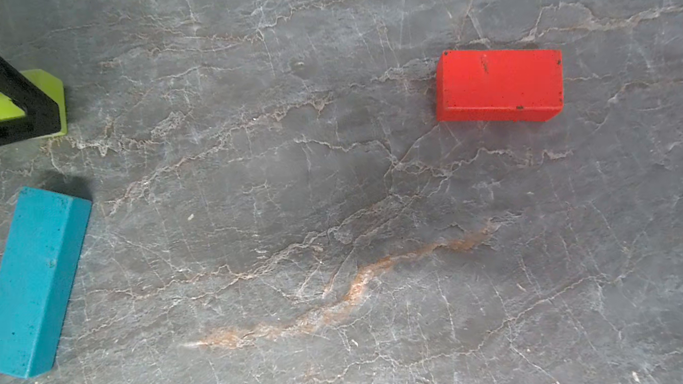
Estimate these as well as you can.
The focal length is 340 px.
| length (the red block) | 6 cm |
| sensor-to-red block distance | 18 cm |
